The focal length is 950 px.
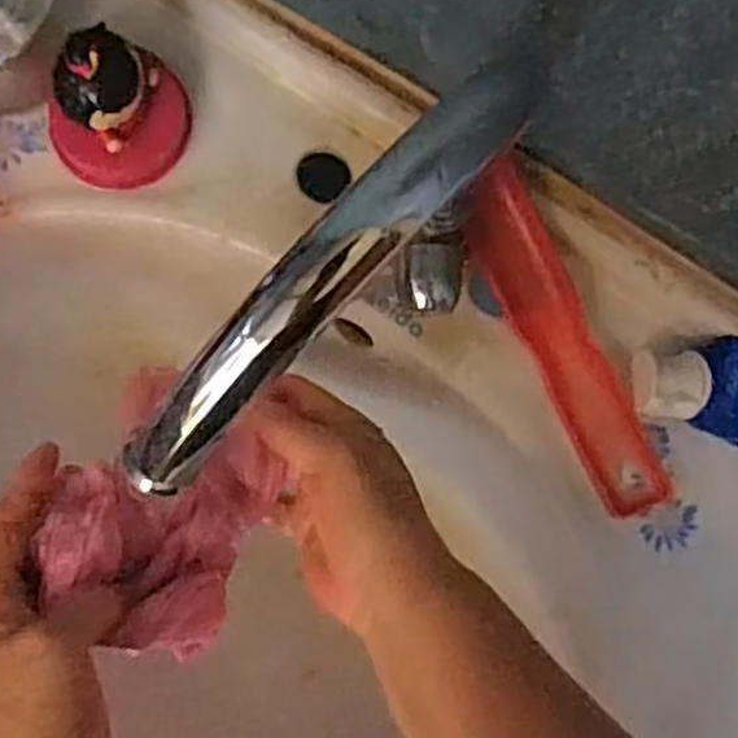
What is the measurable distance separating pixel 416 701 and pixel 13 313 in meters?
0.261

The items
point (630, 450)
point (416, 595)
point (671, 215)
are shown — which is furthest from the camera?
point (630, 450)

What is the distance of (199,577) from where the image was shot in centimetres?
42.3

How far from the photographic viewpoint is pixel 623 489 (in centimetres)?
48.1

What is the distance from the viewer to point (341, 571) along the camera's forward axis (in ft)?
1.341

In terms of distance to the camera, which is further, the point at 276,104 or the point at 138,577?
the point at 276,104

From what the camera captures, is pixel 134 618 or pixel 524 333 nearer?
pixel 134 618

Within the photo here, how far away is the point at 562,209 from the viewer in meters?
0.463

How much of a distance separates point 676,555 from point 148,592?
0.257m

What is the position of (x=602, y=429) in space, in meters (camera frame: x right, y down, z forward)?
(0.112, 0.030, 0.476)

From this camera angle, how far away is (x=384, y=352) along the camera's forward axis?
492 mm

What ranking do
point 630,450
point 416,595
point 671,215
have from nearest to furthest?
point 416,595 < point 671,215 < point 630,450

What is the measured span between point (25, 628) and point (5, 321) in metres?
0.164

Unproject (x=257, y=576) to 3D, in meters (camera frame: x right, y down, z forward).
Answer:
(-0.069, 0.126, 0.578)

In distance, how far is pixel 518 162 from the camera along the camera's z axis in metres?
0.438

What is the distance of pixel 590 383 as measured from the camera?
472 mm

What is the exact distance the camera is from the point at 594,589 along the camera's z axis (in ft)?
1.576

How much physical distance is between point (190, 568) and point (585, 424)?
0.203 metres

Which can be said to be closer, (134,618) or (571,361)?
(134,618)

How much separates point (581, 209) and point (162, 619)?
27.0 centimetres

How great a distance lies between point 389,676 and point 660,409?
181 mm

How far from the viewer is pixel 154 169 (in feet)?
1.534

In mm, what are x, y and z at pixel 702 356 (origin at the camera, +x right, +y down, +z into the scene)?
(157, -6, 469)
